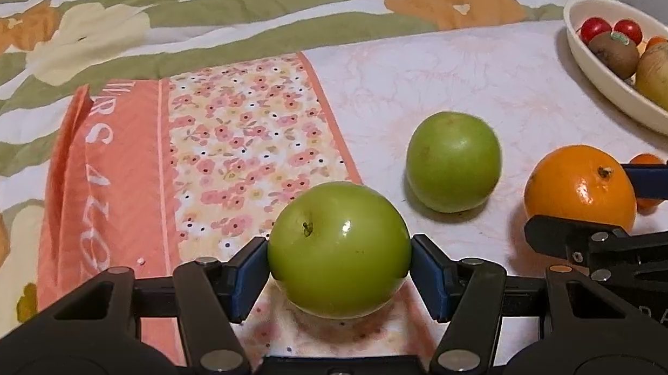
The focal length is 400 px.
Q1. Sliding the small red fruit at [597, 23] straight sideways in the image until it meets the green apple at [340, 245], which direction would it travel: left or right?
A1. Left

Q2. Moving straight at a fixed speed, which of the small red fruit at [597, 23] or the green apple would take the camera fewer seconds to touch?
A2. The green apple

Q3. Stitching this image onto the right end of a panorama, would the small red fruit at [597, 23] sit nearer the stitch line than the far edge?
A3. No

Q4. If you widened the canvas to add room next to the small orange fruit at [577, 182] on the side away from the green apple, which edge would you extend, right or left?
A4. Right

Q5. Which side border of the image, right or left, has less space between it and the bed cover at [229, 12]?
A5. Left

